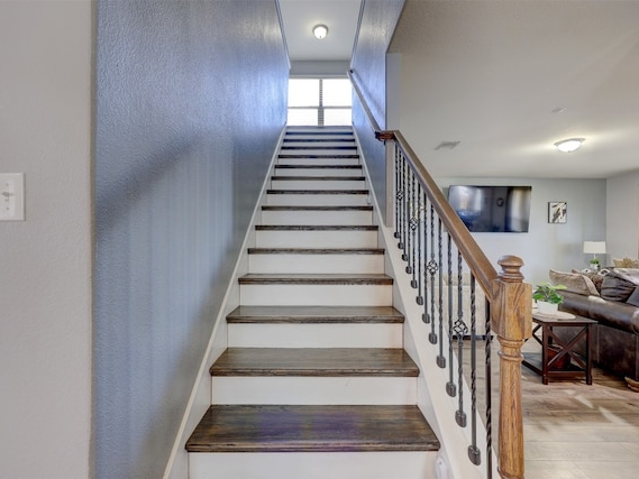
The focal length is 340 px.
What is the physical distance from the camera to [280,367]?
1.55m

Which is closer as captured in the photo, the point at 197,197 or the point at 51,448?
the point at 51,448

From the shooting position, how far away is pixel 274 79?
366cm

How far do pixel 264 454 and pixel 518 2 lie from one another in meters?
2.68

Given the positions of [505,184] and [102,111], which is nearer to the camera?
[102,111]

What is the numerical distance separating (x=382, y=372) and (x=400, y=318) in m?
0.34

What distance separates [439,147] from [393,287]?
3.90 metres

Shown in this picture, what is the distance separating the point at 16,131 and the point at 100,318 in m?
0.46

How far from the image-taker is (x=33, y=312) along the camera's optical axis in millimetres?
775

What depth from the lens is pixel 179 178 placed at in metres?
1.22

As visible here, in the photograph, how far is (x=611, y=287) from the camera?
10.5 feet

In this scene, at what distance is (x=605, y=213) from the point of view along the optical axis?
737 cm

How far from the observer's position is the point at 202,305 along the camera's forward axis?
148cm

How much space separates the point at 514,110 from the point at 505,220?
12.9 ft

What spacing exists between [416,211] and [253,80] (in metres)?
1.54

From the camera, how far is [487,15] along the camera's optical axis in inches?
83.7

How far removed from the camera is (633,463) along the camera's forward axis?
1.90m

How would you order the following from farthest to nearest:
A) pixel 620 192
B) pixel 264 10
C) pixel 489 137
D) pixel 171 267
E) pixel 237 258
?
pixel 620 192 > pixel 489 137 > pixel 264 10 > pixel 237 258 > pixel 171 267

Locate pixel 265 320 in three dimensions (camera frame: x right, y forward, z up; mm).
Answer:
(-282, 1790, -422)

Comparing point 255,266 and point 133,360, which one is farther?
point 255,266

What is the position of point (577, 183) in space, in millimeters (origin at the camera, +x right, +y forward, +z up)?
(5554, 7435, 1207)

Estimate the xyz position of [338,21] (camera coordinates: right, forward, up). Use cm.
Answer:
(28, 516, 327)

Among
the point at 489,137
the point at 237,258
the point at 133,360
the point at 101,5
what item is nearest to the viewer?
the point at 101,5
